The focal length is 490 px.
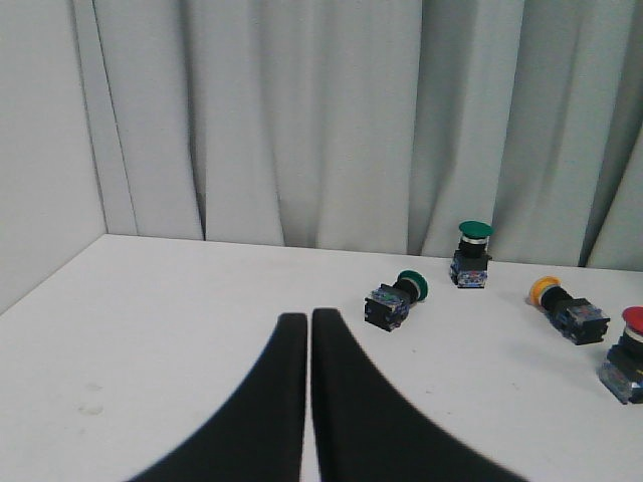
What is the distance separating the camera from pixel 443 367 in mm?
452

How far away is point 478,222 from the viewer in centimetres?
58.6

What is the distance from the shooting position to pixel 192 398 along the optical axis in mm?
406

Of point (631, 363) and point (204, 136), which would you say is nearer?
point (631, 363)

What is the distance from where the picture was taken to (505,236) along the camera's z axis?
0.653 meters

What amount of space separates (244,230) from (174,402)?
309 mm

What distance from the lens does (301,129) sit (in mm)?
632

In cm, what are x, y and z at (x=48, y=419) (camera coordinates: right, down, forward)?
(-20.9, 15.3, 38.0)

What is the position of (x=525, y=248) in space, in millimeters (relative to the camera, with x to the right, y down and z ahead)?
(269, 39, 651)

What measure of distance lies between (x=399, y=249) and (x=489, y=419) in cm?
30.3

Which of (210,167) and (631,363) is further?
(210,167)

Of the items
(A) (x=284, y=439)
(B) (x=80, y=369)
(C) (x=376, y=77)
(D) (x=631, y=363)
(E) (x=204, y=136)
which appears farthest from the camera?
(E) (x=204, y=136)

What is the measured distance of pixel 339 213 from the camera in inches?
25.86

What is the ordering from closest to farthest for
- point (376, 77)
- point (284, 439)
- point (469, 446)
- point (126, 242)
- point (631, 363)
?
point (284, 439) → point (469, 446) → point (631, 363) → point (376, 77) → point (126, 242)

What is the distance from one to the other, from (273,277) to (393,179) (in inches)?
7.67

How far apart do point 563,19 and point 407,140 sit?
0.207 m

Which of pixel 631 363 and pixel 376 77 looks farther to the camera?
pixel 376 77

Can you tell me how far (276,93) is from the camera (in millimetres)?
612

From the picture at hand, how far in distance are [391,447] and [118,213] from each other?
2.262ft

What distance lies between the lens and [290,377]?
0.275ft

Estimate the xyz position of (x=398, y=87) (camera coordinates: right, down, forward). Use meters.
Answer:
(0.090, -0.153, 0.576)

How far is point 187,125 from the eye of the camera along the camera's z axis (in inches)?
24.85

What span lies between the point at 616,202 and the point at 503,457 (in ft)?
1.277
